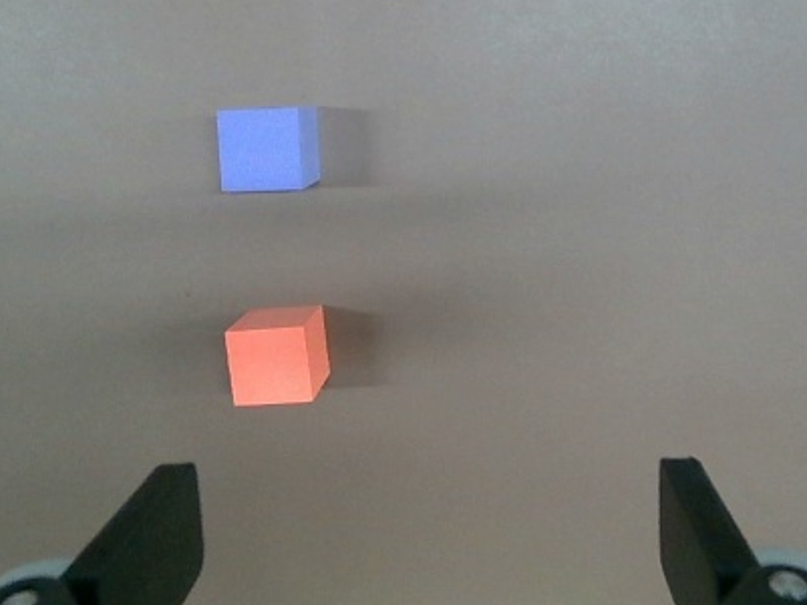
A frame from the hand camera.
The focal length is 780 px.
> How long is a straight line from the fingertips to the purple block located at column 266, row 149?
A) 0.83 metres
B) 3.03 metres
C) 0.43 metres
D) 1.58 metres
C) 0.43 metres
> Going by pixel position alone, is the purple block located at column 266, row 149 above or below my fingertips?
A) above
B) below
A) above
